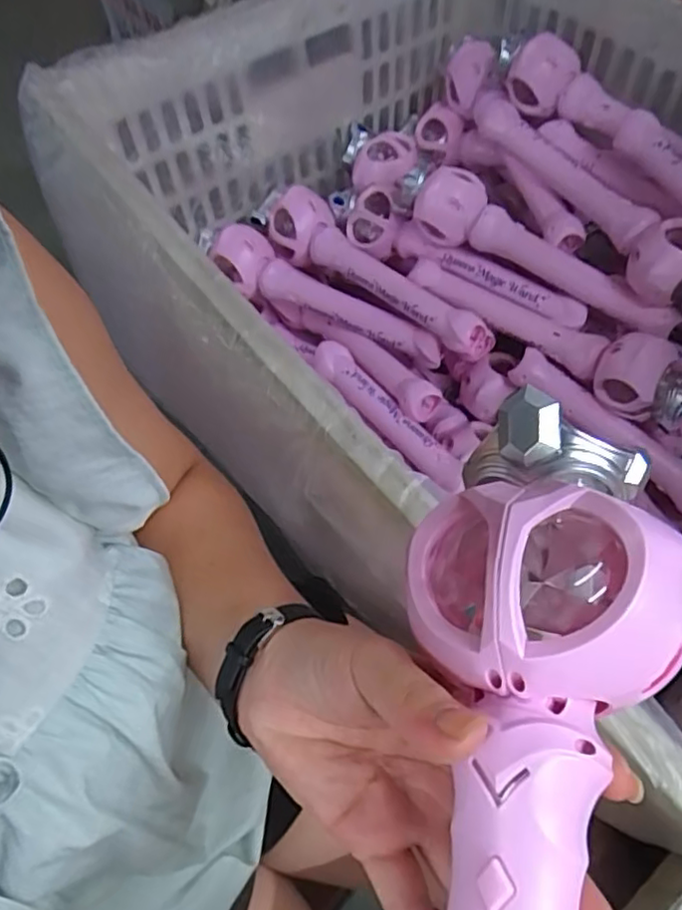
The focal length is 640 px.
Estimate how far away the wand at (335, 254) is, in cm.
80.8
